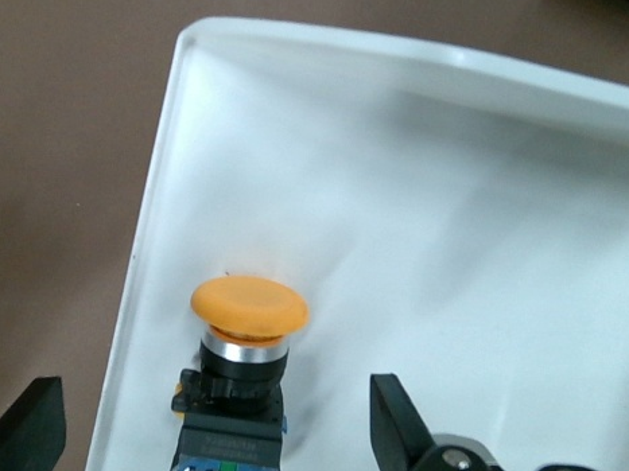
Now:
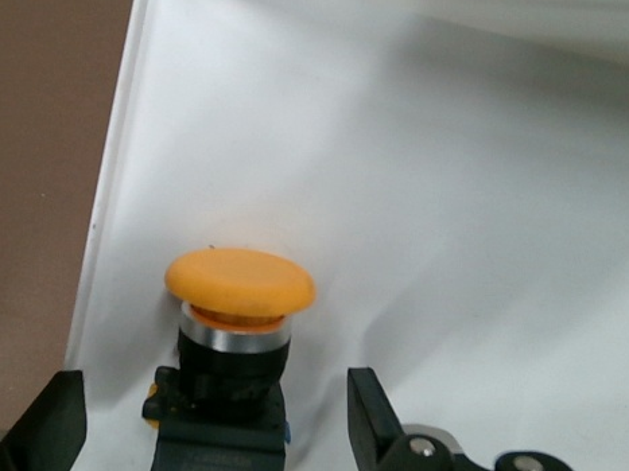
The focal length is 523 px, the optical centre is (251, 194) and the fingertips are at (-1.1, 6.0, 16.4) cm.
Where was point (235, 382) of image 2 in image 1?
[244, 385]
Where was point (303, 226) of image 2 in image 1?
[305, 256]
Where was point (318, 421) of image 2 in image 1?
[312, 416]
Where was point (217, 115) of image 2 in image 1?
[237, 166]
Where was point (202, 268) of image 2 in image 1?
[220, 295]
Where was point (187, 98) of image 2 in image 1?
[214, 154]
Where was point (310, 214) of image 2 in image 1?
[311, 246]
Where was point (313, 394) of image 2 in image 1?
[308, 394]
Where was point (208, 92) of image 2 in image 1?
[230, 148]
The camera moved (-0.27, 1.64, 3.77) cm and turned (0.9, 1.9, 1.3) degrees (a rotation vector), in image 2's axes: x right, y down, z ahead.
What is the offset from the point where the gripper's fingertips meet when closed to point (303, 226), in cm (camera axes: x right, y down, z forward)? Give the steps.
In image 1: (305, 256)
Lens distortion: small
Corrected for the turn = (305, 256) rotated by (-0.9, -1.9, -1.3) degrees = (289, 263)
Shift in y = 263 - 226 = 37 px
Pixels from centre = 263 - 194 = 69 px
Depth = (focal length * move down - pixels from centre * move ahead) / shift = (523 * 1.64 - 69 * 3.77) / 37 = (857.72 - 260.13) / 37 = 597.59 / 37 = 16.2 cm
Right of the camera = (x - centre x) * depth / focal length = (303 - 251) * 16.2 / 523 = 1.6 cm
Down from the camera = (y - centre y) * depth / focal length = (226 - 194) * 16.2 / 523 = 1.0 cm
Offset = (right, down, depth) - fingertips = (1.6, 1.0, 16.2) - (-1.1, 6.0, 16.4) = (2.7, -5.0, -0.2) cm
Would the fingertips close on that exact spot? no
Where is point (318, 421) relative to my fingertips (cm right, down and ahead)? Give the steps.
In image 1: (312, 416)
Lens distortion: small
Corrected for the turn = (312, 416) rotated by (-0.9, -1.9, -1.3) degrees = (300, 424)
Shift in x = 300 - 318 = -18 px
Pixels from centre = 300 - 251 = 49 px
Depth = (focal length * move right - pixels from centre * move ahead) / shift = (523 * (-0.27) - 49 * 3.77) / (-18) = (-141.21 - 184.73) / (-18) = -325.94 / (-18) = 18.1 cm
Right of the camera = (x - centre x) * depth / focal length = (318 - 251) * 18.1 / 523 = 2.3 cm
Down from the camera = (y - centre y) * depth / focal length = (421 - 194) * 18.1 / 523 = 7.9 cm
Offset = (right, down, depth) - fingertips = (2.3, 7.9, 18.1) - (-1.1, 6.0, 16.4) = (3.4, 1.9, 1.7) cm
Would the fingertips close on that exact spot? no
